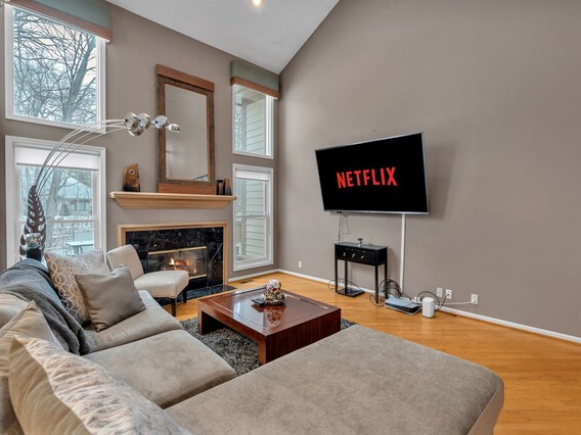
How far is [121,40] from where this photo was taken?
3878mm

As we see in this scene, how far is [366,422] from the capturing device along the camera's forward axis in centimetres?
112

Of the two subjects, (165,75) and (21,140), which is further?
(165,75)

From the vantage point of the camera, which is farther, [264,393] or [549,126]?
[549,126]

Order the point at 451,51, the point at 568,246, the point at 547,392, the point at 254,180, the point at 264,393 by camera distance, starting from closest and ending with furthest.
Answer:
the point at 264,393 → the point at 547,392 → the point at 568,246 → the point at 451,51 → the point at 254,180

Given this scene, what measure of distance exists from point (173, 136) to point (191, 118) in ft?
1.34

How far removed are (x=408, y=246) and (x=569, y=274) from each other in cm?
160

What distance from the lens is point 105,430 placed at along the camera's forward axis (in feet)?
1.88

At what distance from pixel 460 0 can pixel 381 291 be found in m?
3.68

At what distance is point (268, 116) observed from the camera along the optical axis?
5.57 meters

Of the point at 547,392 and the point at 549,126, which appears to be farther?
the point at 549,126

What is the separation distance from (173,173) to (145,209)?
2.05 ft

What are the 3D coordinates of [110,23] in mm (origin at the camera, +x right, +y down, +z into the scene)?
(-2134, -2312, 3760)

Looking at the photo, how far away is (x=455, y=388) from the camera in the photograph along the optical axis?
52.0 inches

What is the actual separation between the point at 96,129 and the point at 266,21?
2.97m

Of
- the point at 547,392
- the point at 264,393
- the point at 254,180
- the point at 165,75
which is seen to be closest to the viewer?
the point at 264,393

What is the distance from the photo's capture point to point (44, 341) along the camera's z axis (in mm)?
901

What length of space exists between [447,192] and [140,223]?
12.7 feet

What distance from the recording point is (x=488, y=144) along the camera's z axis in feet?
10.7

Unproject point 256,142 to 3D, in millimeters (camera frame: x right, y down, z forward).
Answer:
(-607, -1350, 5545)

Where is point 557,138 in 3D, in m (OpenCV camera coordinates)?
(2.58, -0.76, 2.84)

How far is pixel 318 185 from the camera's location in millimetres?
4996

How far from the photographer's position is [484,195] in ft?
10.8
